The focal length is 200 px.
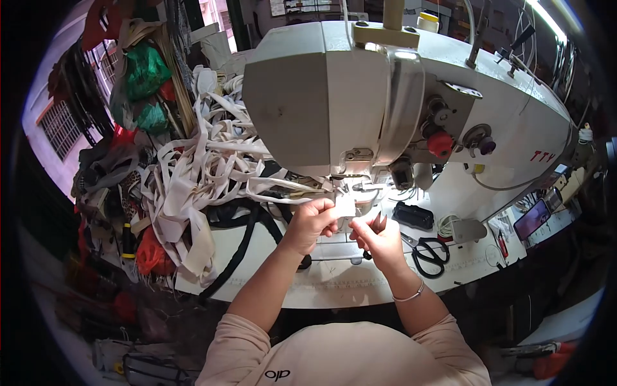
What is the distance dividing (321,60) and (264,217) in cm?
46.0

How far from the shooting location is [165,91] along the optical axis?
0.46 metres

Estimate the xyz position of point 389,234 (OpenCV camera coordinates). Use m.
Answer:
(0.112, 0.071, 0.287)

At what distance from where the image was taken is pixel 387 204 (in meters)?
0.49

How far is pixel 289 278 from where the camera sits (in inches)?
12.27

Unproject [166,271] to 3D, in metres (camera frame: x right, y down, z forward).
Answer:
(-0.465, 0.256, 0.436)

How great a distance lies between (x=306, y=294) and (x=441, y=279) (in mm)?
332

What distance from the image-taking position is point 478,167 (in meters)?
0.26

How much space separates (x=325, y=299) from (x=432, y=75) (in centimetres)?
43.4

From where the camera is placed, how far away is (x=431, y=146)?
0.14m

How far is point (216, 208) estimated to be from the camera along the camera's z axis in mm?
513

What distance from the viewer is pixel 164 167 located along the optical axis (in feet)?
1.58

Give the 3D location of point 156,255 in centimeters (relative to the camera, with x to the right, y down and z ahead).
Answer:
(-47.0, 19.8, 41.2)

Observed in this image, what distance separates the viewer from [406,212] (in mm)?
477

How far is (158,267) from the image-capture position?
423 millimetres

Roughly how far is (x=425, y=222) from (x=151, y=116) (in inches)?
35.35

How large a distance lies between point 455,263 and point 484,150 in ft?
1.28
